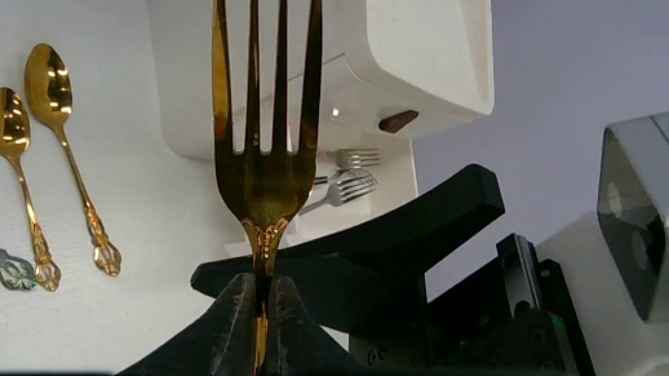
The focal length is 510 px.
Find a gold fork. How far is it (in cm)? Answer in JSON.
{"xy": [264, 185], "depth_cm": 13.3}
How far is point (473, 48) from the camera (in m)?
0.564
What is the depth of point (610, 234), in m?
0.143
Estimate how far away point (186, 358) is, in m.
0.085
